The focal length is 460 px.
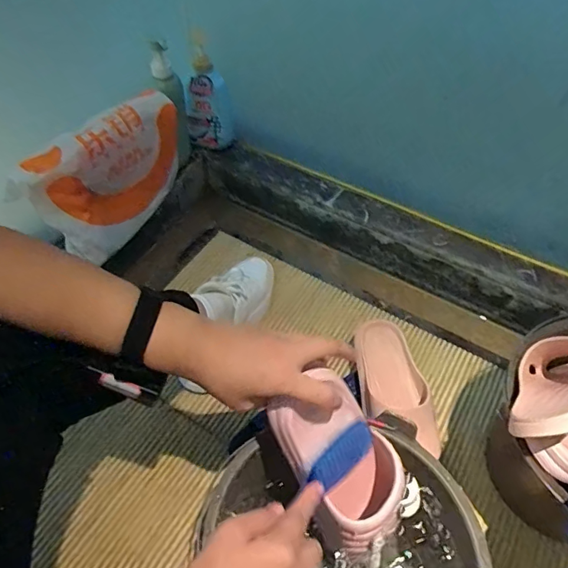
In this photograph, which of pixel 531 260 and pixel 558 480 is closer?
pixel 558 480

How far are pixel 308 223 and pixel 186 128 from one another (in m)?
0.297

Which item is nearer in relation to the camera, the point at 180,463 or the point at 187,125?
the point at 180,463

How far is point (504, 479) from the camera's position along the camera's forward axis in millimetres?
649

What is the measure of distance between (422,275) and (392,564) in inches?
19.09

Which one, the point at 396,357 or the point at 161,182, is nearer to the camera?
the point at 396,357

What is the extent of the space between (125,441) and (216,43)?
653 mm

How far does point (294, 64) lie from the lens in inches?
33.03

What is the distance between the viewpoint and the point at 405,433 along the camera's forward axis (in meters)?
0.526

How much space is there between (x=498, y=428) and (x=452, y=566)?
0.264 metres

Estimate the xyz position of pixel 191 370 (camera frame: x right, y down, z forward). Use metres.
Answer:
(-0.079, 0.074, 0.391)

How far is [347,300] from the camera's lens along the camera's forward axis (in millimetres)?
853

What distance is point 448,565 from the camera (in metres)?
0.493

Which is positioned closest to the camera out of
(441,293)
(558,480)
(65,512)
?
(558,480)

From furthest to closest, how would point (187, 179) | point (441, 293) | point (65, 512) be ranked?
point (187, 179) > point (441, 293) > point (65, 512)

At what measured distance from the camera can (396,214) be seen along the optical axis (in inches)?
33.70

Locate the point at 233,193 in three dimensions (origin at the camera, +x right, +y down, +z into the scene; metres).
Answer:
(-0.104, -0.183, 0.946)

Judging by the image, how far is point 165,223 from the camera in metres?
0.942

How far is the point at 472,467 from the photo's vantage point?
684 millimetres

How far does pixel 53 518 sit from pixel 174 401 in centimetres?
22.4

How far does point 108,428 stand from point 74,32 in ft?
1.922

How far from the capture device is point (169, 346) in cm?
38.4

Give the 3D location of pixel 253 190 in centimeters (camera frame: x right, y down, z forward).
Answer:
(-6.2, -18.7, 93.6)
